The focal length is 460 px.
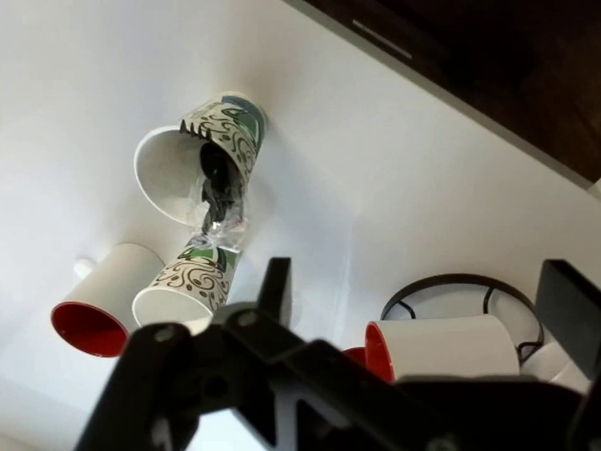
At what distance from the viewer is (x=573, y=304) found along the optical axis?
0.441 ft

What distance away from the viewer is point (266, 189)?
1.567 ft

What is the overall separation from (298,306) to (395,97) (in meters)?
0.286

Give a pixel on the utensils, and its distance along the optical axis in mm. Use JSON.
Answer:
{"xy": [217, 187], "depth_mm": 318}

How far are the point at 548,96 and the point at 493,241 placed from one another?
0.265 m

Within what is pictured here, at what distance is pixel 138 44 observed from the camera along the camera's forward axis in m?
0.415

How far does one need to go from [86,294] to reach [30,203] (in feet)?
0.523

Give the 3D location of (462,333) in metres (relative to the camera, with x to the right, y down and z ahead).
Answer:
(0.133, 0.088, 0.368)

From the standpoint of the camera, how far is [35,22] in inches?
16.68

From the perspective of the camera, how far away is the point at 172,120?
45.3 cm

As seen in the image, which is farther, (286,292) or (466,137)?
(466,137)

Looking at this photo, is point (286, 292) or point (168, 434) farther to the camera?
point (286, 292)

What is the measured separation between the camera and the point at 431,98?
388 mm

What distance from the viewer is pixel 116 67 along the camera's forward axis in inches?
17.03

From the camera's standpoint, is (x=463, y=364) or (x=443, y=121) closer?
(x=463, y=364)

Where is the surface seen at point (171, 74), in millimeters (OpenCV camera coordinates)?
(-116, -137, 425)

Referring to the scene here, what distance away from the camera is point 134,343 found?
107mm

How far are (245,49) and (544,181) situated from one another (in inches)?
11.53
